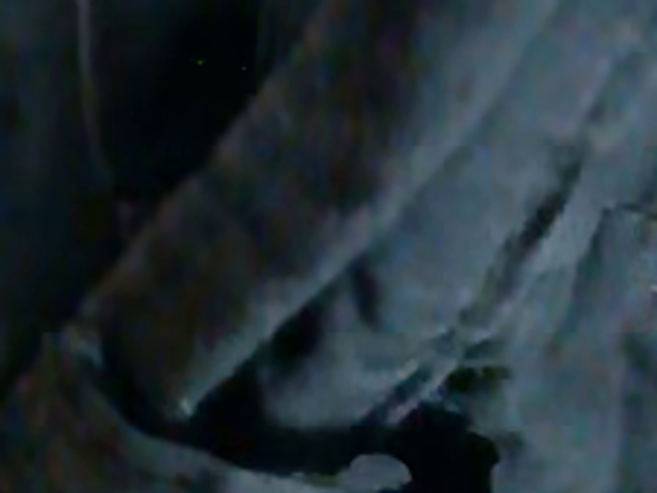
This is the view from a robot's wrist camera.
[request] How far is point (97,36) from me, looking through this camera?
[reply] about 92 mm
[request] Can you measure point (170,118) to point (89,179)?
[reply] about 10 mm
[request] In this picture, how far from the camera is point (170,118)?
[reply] about 95 mm
